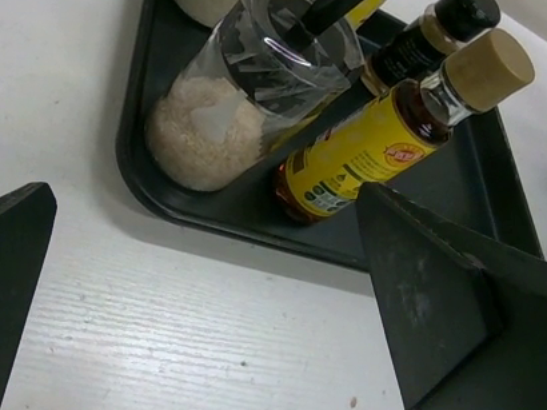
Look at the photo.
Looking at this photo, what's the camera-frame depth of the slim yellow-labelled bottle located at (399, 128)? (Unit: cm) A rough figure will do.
25 centimeters
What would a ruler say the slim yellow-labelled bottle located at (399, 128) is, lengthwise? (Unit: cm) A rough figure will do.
15 centimeters
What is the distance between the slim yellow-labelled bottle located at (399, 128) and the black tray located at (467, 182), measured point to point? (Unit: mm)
229 millimeters
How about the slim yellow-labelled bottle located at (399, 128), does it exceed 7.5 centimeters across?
No
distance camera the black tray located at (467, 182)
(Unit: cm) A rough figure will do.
43 centimeters
